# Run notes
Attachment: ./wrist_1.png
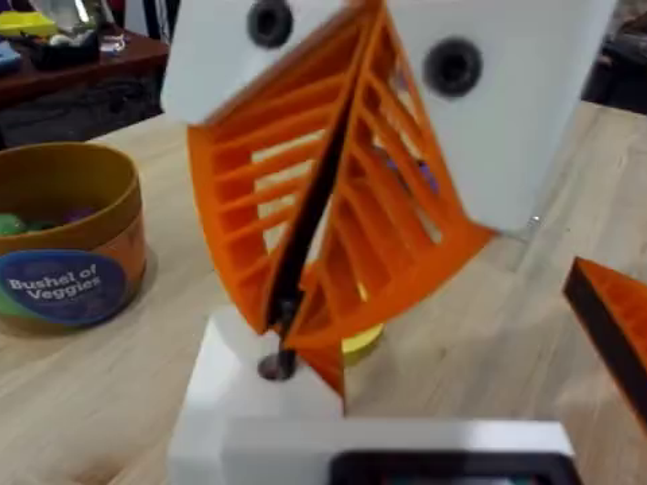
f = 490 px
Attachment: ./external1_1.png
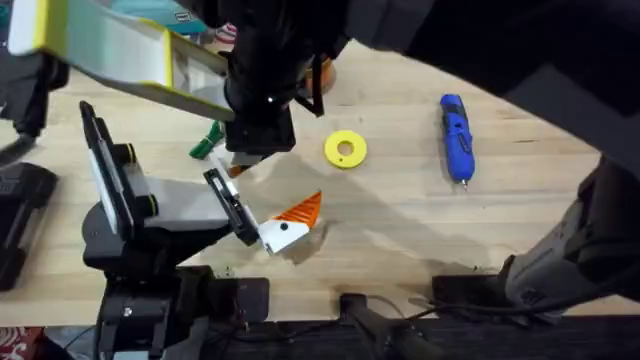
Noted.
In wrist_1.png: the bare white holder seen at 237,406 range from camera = 0.121 m
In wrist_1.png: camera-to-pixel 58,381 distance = 0.349 m
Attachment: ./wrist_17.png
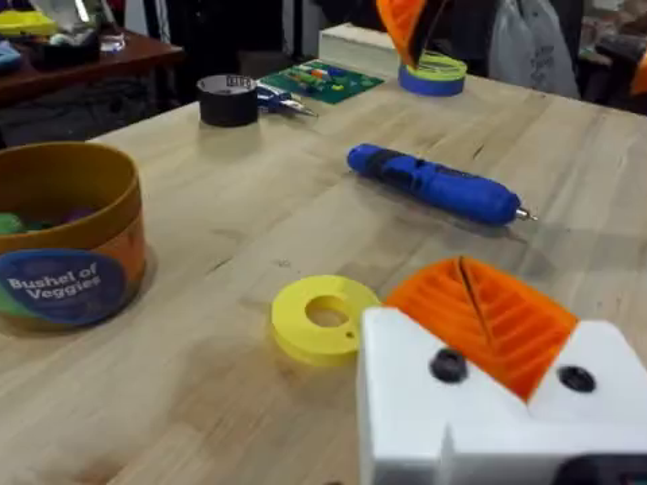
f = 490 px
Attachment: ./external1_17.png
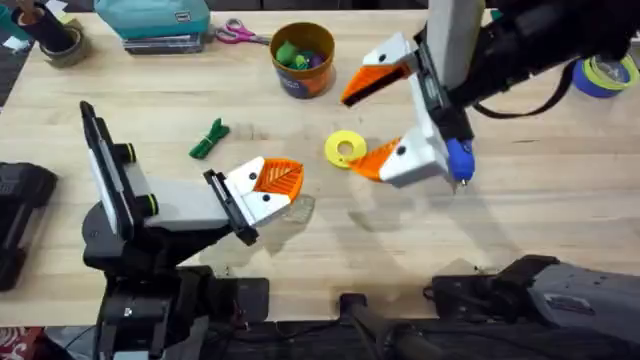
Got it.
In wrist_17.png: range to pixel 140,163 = 0.617 m
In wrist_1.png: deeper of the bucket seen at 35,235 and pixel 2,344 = Pixel 2,344
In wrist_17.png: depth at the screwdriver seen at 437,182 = 0.529 m
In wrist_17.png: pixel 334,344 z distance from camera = 0.358 m
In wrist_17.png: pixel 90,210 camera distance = 0.447 m
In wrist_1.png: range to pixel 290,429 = 0.099 m
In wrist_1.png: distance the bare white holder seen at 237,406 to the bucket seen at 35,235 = 0.258 m
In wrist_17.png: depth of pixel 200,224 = 0.511 m
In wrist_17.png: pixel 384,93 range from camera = 0.870 m
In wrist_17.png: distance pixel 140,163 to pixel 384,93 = 0.451 m
